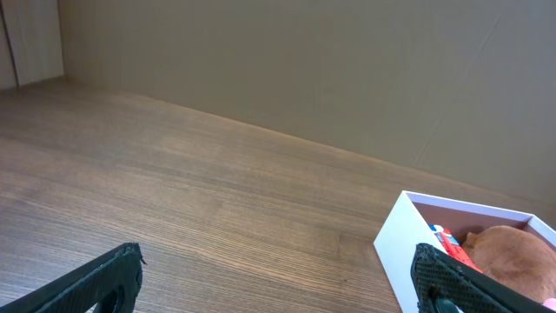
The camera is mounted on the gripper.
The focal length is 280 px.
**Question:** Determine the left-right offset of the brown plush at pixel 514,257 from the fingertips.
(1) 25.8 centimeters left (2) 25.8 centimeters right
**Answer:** (2) 25.8 centimeters right

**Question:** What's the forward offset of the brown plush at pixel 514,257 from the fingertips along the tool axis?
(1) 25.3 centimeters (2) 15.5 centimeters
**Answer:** (2) 15.5 centimeters

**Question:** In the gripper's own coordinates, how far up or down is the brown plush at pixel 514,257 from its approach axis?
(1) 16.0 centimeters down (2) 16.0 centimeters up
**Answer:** (1) 16.0 centimeters down

